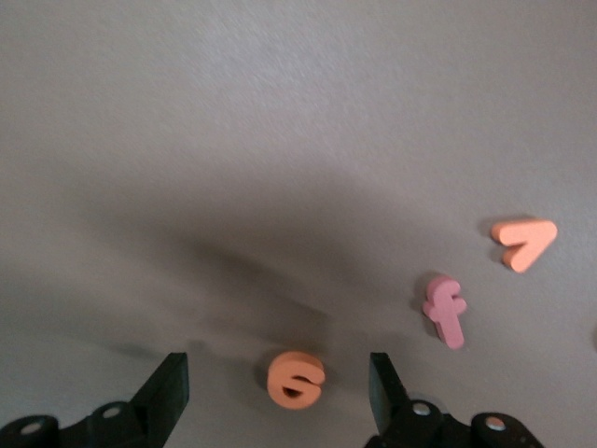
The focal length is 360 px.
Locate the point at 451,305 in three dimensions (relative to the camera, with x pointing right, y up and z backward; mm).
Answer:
(67, -34, -160)

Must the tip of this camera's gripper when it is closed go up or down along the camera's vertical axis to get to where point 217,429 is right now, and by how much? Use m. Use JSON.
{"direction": "down", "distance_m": 0.037}

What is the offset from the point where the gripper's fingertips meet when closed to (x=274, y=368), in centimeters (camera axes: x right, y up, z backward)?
(-0.2, -0.2, 0.0)

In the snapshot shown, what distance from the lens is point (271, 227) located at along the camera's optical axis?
0.15 meters

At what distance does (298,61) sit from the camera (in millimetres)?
141

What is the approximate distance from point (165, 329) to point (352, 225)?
0.316ft

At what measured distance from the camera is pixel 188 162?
14.8cm

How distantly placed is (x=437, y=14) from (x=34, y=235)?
0.19 meters

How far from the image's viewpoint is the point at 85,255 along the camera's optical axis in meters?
0.15

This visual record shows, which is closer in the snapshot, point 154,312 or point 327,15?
point 327,15

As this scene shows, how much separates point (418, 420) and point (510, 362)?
101mm

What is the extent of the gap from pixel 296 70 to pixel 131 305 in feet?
0.40

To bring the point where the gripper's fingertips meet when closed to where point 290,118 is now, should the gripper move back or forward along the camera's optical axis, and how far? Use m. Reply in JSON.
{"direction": "back", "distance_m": 0.018}

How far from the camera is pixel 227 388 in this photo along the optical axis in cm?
17.2

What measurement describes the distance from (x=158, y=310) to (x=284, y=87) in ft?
0.36

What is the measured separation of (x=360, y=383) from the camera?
174 millimetres

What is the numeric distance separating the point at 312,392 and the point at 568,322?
0.13m

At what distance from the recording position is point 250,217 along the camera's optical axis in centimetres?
15.4

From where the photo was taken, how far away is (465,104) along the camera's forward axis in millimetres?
148

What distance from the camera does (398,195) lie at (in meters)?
0.15

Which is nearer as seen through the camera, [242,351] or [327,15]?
[327,15]

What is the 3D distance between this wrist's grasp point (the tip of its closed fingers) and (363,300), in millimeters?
49

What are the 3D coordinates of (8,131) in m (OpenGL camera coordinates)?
(-0.116, 0.039, -0.142)

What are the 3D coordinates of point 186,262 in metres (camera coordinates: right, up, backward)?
(-0.050, -0.015, -0.157)

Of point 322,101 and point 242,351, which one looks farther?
point 242,351
